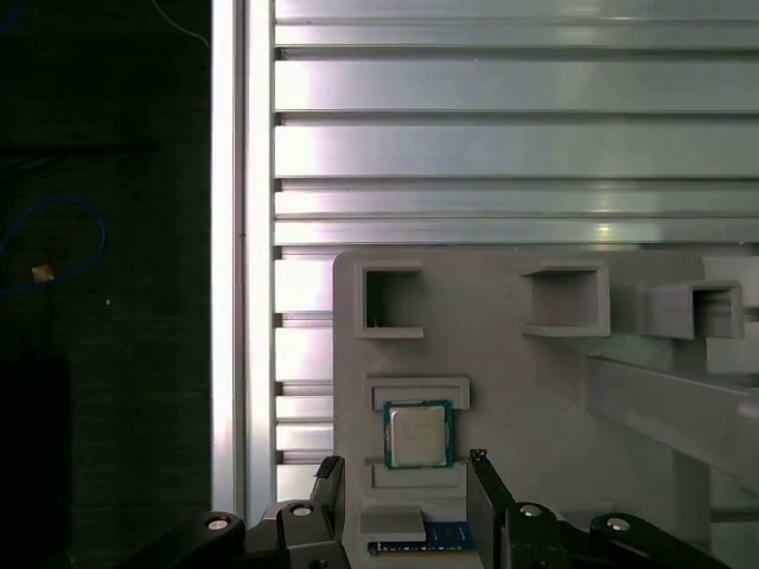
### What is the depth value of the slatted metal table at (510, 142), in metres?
~0.28 m

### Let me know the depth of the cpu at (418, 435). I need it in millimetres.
~253 mm

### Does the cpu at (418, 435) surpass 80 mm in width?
no

